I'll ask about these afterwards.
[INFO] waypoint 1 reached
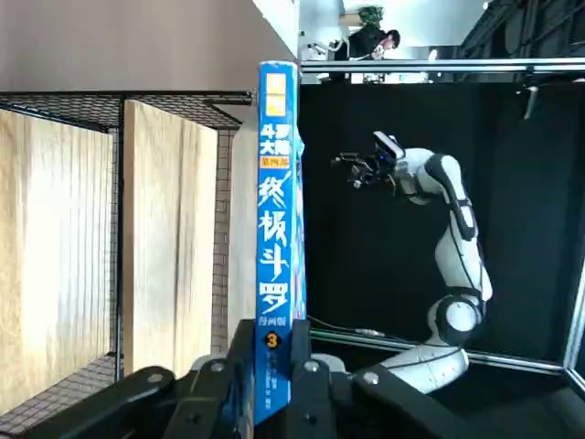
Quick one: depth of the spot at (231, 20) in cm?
77.5
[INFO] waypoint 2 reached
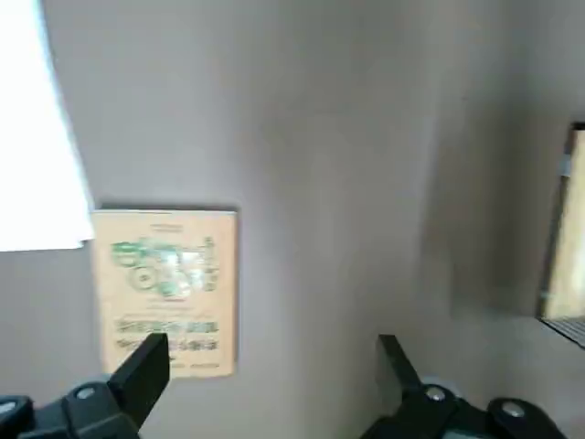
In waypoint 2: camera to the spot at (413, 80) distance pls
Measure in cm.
43.6
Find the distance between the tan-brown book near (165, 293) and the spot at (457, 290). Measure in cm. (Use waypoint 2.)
41.4
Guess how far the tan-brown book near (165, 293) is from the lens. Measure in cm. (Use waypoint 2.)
45.7
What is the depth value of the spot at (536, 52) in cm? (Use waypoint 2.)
44.5
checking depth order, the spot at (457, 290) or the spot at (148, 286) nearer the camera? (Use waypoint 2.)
spot at (148, 286)
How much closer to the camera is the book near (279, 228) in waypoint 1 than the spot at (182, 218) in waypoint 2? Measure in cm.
30.3
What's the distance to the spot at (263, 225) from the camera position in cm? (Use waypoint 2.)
46.2
